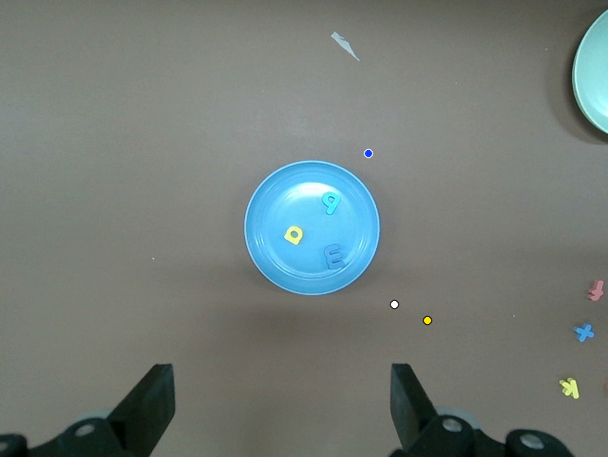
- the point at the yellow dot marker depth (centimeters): 58.2
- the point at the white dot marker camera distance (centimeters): 57.9
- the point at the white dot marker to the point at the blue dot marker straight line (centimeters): 23.6
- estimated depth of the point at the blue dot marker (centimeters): 55.4
